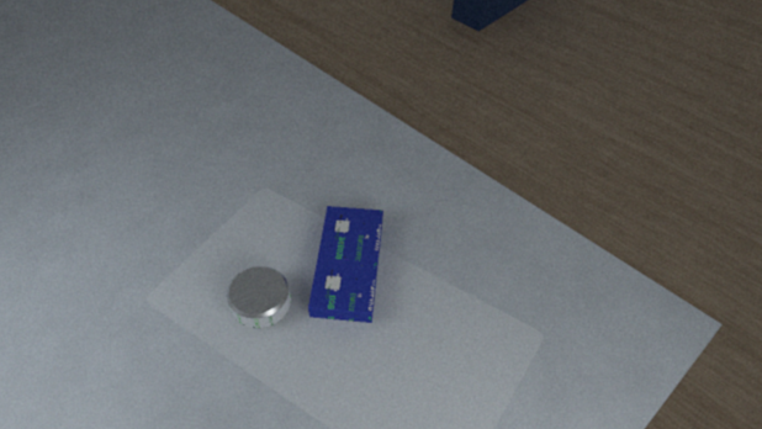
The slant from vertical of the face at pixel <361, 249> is 90 degrees.
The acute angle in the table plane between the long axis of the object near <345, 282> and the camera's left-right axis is 85 degrees.
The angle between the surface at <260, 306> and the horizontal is 1 degree.
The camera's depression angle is 49 degrees.
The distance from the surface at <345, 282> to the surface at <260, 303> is 12.0 cm.
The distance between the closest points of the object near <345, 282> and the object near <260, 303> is 2.9 cm.
